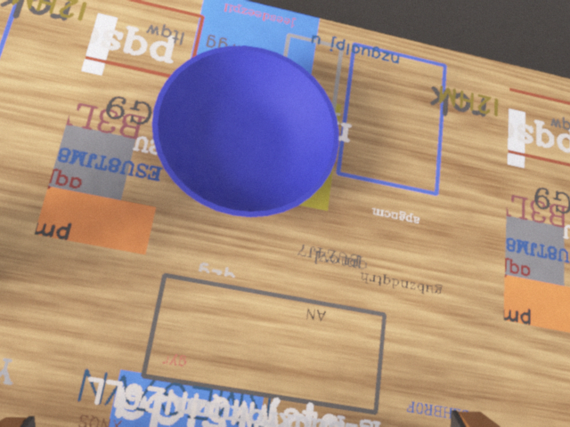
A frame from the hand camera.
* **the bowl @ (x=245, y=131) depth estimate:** 14.2 inches.
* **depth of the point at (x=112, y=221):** 13.2 inches.
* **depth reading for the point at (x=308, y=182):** 13.5 inches.
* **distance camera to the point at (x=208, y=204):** 12.6 inches.
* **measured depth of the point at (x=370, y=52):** 15.7 inches.
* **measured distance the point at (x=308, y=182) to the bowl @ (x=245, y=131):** 2.0 inches.
